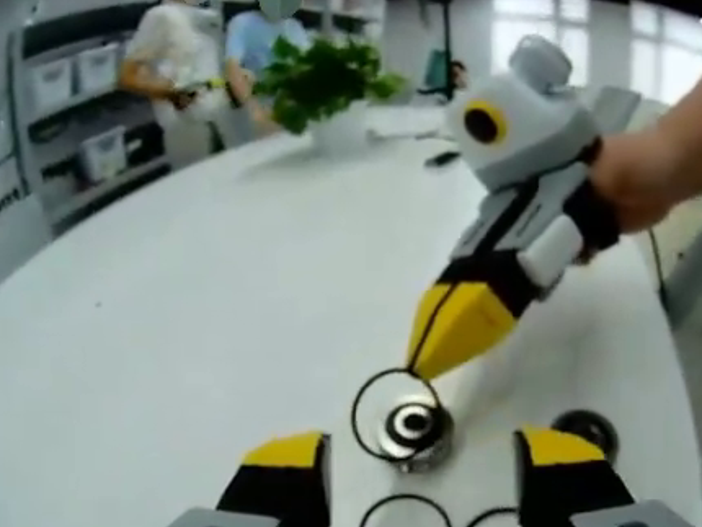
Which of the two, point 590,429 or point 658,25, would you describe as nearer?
point 590,429

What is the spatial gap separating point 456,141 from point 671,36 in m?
5.02

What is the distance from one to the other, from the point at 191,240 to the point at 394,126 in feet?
2.72

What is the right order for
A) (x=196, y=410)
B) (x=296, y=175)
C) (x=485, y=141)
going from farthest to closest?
(x=296, y=175), (x=196, y=410), (x=485, y=141)

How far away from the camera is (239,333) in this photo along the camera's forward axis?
0.28 meters

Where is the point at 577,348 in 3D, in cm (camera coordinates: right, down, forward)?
(15.8, 6.1, 20.3)

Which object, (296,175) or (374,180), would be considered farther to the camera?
(296,175)

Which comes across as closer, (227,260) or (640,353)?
(640,353)

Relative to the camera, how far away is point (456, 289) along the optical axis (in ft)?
0.50

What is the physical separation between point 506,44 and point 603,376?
181.36 inches

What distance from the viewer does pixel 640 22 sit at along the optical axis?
2.33 metres

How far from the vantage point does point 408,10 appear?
12.022ft

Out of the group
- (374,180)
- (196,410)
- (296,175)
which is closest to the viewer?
(196,410)

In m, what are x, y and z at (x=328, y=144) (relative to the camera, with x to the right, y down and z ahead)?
(-0.059, -0.281, 0.793)

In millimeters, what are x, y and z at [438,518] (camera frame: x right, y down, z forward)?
(36, 123, 130)

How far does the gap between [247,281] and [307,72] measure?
540mm

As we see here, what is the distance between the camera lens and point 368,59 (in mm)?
695

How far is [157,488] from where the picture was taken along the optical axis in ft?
0.52

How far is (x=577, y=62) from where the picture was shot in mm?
3039

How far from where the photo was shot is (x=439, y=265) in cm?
32.4

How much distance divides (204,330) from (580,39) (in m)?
4.76

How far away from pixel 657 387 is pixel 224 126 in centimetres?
143.6

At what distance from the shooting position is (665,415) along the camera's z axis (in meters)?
0.13
